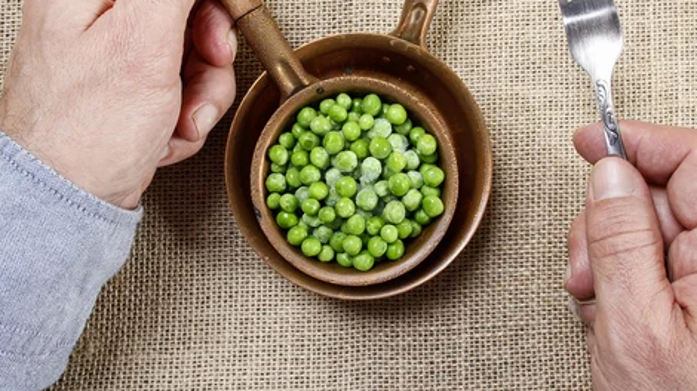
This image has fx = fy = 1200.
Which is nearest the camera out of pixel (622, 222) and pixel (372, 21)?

Pixel (622, 222) is nearer the lens.

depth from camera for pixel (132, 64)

Approximately 0.487m.

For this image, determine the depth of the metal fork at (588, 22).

0.529m.

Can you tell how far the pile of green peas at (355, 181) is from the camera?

Estimated at 0.531m.

